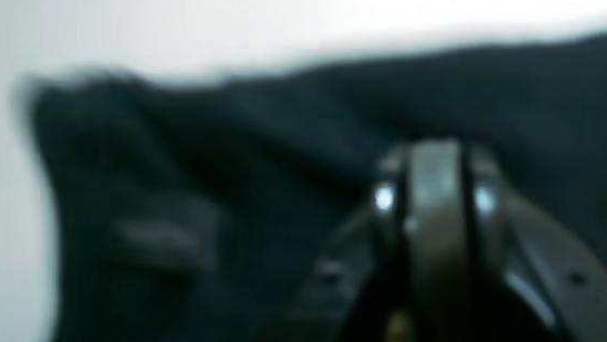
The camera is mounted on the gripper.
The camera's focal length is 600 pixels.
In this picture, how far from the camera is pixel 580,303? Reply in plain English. From the viewpoint of this photo, pixel 580,303 is 7.1 centimeters away.
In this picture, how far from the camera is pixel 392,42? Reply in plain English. The z-distance from the camera to pixel 392,42 is 25.1 centimeters.
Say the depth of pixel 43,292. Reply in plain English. The camera is separated from pixel 43,292 by 28.6 centimeters.
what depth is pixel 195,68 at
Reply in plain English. Measured from the camera, pixel 195,68 is 30.1 centimeters away.
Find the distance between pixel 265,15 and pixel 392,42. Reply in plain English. A straight line from pixel 265,15 to pixel 392,42 would be 7.0 centimeters long.
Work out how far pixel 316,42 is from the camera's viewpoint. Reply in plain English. Pixel 316,42 lies at roughly 27.2 centimeters from the camera.
